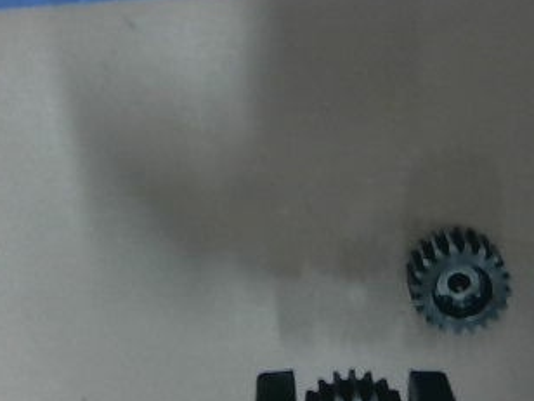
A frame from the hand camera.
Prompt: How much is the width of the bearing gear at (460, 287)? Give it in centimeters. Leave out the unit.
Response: 2.1

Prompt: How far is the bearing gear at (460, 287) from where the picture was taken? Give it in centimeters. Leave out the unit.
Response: 17.8

